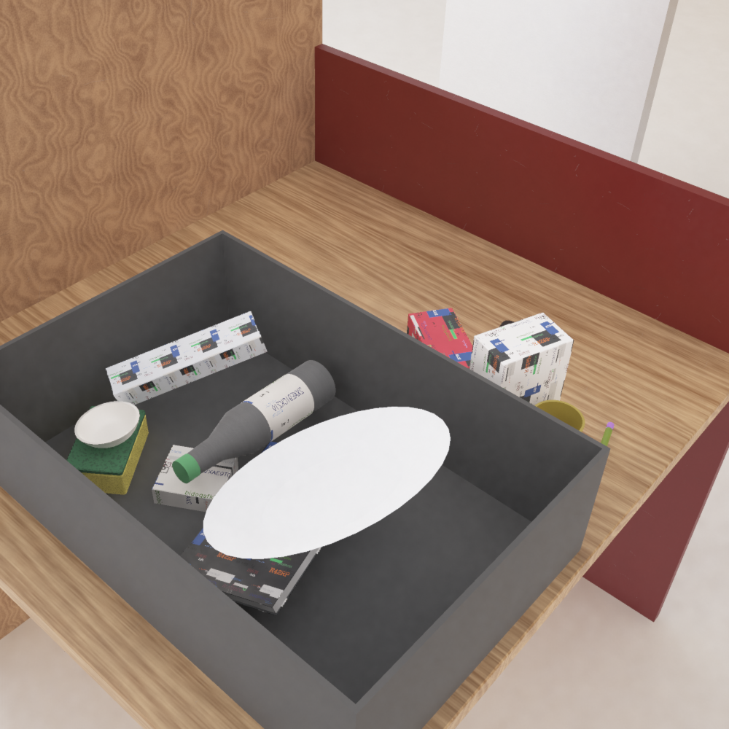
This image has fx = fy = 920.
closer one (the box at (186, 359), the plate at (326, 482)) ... The plate.
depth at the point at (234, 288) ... 1296 millimetres.
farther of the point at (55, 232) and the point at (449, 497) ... The point at (55, 232).
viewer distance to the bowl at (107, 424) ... 1138 millimetres.
